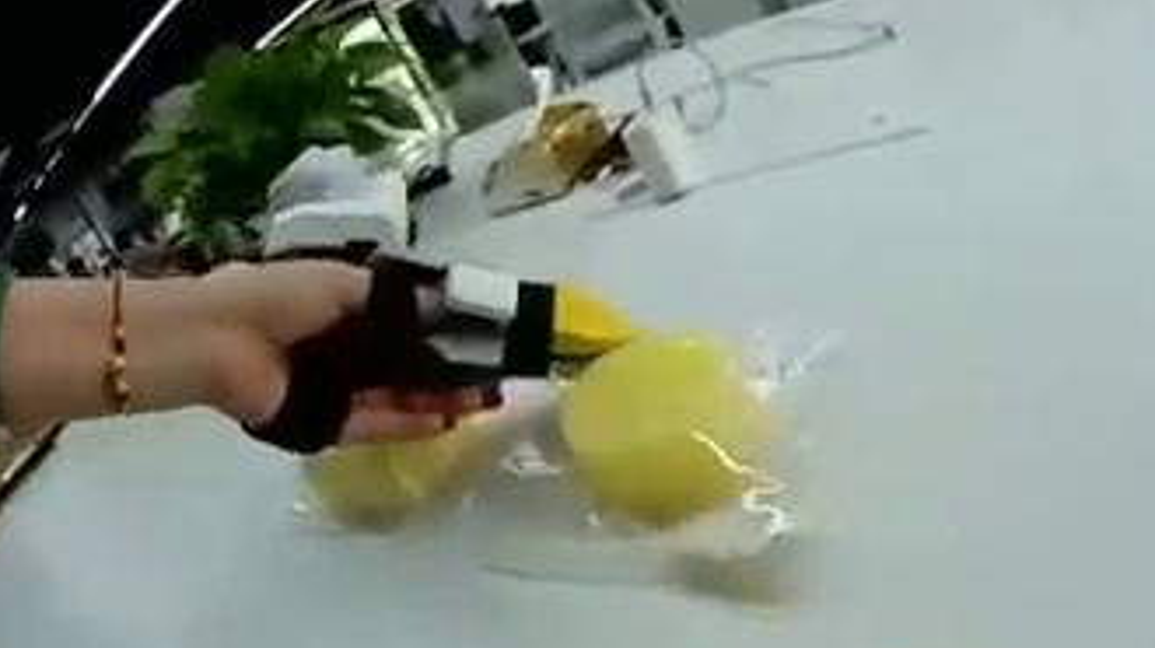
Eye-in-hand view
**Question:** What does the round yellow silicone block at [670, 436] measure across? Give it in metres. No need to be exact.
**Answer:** 0.07 m

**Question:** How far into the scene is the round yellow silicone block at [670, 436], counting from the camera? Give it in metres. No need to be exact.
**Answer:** 0.27 m

